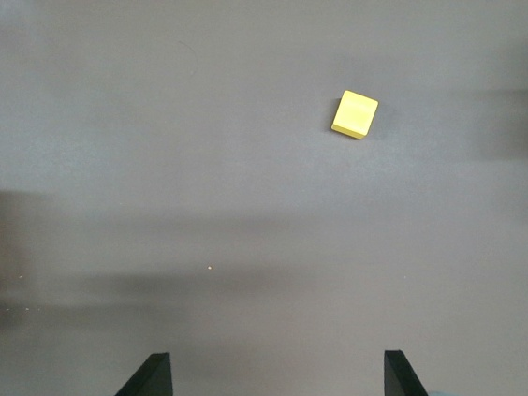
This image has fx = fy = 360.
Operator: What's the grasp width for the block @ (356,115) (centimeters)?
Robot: Looks like 5.1 centimeters.
